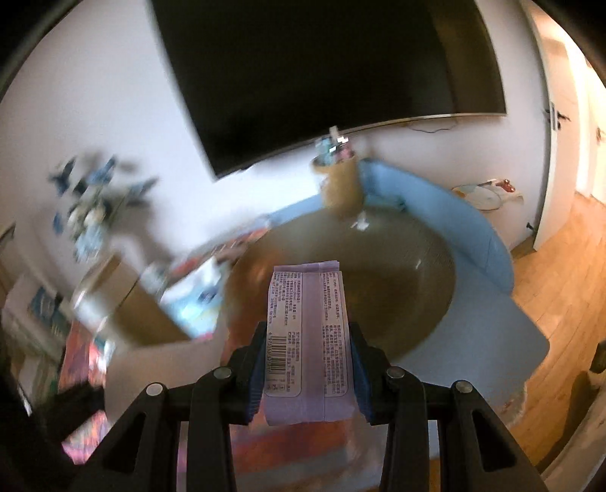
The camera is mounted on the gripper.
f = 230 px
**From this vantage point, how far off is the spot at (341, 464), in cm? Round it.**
16 centimeters

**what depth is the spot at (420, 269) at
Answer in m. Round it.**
0.24 meters

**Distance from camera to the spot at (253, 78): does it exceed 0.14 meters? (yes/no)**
Yes

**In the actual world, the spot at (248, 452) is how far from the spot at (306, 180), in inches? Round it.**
23 inches

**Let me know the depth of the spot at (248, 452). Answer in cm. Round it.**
18 centimeters

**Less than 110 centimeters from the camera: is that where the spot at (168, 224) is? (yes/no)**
Yes

